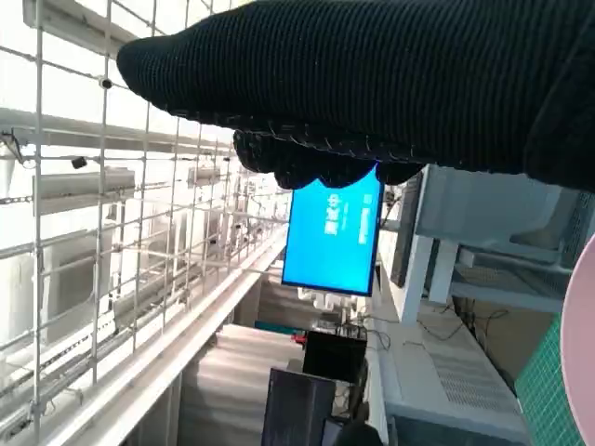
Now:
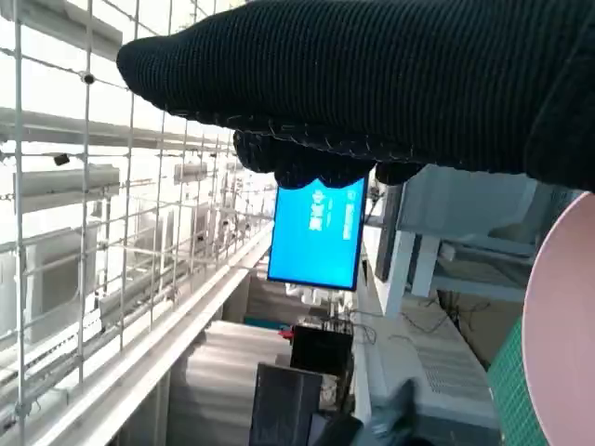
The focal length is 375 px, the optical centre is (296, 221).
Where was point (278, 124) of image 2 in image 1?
on the gripper
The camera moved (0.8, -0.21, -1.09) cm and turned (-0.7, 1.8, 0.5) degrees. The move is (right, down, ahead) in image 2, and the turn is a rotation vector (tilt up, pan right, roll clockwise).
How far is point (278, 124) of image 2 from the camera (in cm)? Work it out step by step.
Match in image 1: it moves with the camera, so can't triangulate
Estimated depth ≈ 6.9 cm
